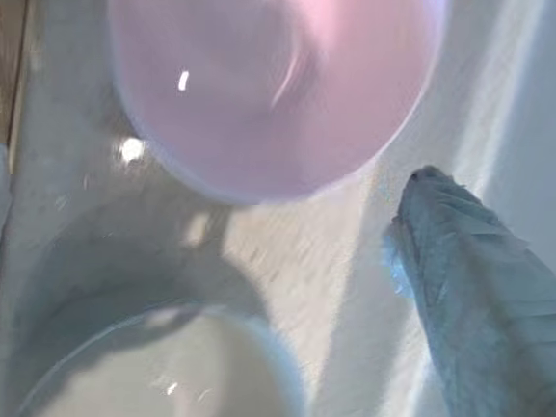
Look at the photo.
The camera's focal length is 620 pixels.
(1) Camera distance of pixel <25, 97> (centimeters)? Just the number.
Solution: 21.7
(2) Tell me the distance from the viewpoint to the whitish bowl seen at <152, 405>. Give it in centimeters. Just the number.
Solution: 26.2
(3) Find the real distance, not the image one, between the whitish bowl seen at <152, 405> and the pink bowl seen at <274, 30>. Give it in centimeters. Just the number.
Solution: 16.7
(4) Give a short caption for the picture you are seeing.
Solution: Pink and whitish bowls near a gripper finger
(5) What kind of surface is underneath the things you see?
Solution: It is a pale greyish surface with patches of bright light and shadow.
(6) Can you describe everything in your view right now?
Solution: A pale pink, rounded bowl-like container is at the top, and a whitish one is partly in view at the lower left. A grey-blue gripper finger with a wrinkled, wrapped-looking covering reaches in from the right. Bright light and soft shadows fall across the pale surface beneath them.
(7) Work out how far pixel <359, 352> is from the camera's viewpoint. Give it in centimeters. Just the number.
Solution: 30.9
